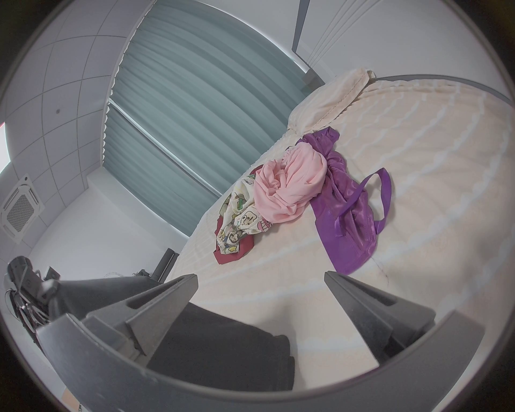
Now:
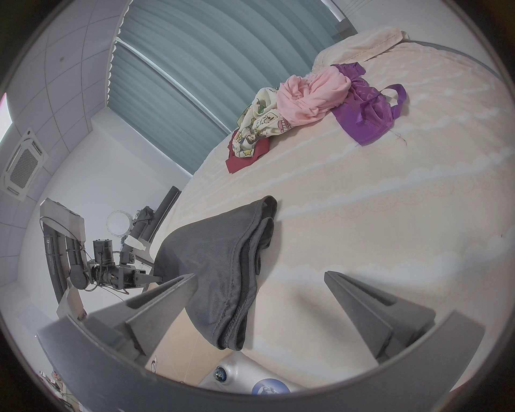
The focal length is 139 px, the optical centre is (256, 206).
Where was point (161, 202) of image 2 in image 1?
[157, 265]
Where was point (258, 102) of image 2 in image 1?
[237, 196]
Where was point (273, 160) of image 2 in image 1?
[257, 264]
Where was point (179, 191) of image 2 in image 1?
[175, 254]
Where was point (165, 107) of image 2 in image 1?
[157, 172]
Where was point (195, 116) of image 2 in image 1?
[186, 181]
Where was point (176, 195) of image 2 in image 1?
[172, 257]
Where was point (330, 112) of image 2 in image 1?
[309, 204]
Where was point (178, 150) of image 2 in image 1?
[172, 212]
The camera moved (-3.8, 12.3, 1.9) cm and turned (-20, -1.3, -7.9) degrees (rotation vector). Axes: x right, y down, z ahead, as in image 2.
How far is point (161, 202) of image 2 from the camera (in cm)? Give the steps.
Same point in image 1: (157, 265)
Lens distortion: too large to triangulate
Depth ≈ 242.0 cm
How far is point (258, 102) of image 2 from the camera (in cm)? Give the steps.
Same point in image 1: (237, 196)
Lens distortion: too large to triangulate
Depth ≈ 32.1 cm
